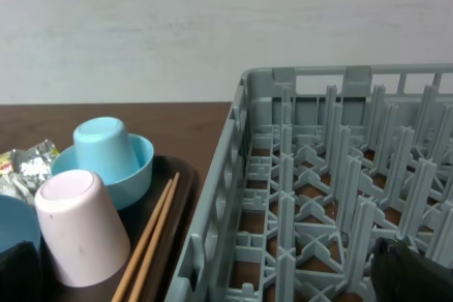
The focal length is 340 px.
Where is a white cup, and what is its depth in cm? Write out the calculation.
Pixel: (83, 231)
Edge pixels: (65, 171), (99, 281)
Size in pixels = sqrt((99 - 65)^2 + (281 - 171)^2) = 115 px
Actual size: about 9.9 cm
Distance from the camera = focal length * actual size / size in pixels = 340 * 9.9 / 115 = 29.3 cm
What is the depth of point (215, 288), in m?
0.229
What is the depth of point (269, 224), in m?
0.318
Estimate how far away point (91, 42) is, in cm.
61.2
